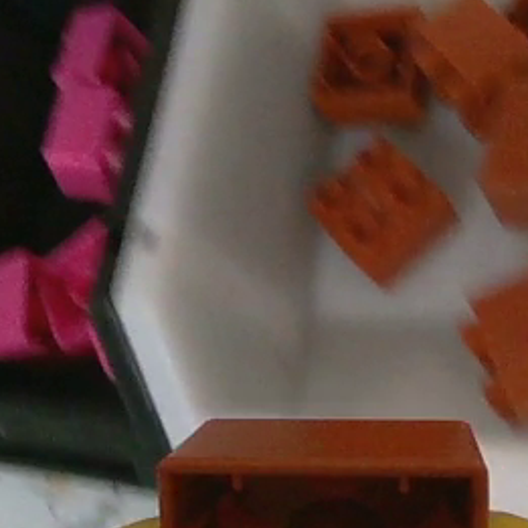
With x increasing rightward in the image, would sorting the list [the orange-brown lego at (472,51), the small orange-brown plastic brick at (381,209)] by descending x leave it unchanged?
A. no B. yes
=> B
Looking at the front of a transparency of this image, is the orange-brown lego at (472,51) on the right or left of the small orange-brown plastic brick at (381,209)?
A. left B. right
=> B
